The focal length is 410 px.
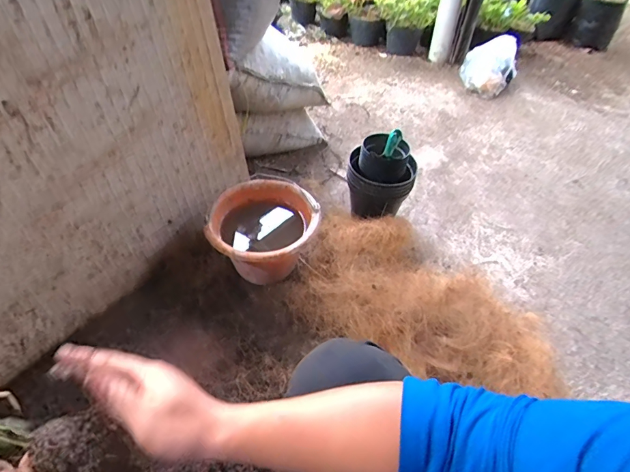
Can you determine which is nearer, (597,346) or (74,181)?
(74,181)

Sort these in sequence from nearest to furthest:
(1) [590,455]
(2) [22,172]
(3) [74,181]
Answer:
(1) [590,455], (2) [22,172], (3) [74,181]

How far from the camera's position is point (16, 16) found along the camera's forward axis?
0.599 meters

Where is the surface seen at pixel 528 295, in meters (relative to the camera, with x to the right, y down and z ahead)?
(0.512, 0.143, 0.980)

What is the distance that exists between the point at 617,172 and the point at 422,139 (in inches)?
24.56

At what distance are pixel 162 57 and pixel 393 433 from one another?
78.0 centimetres

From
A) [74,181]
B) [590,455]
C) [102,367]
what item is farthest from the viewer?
[74,181]

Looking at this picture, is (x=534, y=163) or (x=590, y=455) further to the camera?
(x=534, y=163)

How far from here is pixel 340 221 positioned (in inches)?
40.28

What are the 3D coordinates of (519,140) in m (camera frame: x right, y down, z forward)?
(0.704, -0.330, 1.404)

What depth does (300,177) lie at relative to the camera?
1234mm

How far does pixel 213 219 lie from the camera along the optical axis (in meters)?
0.908

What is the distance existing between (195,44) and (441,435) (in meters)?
0.832

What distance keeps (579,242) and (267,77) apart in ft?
3.089

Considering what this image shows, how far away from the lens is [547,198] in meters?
1.205

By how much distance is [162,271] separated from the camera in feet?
3.083

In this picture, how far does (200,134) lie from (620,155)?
1.344 metres

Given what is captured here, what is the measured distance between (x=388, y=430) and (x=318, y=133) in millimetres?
1131

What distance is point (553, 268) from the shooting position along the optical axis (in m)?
1.037

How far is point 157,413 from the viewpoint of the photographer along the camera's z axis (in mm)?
305

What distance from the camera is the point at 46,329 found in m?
0.809

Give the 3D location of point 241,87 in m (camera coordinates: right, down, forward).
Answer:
(-0.184, -0.370, 1.019)
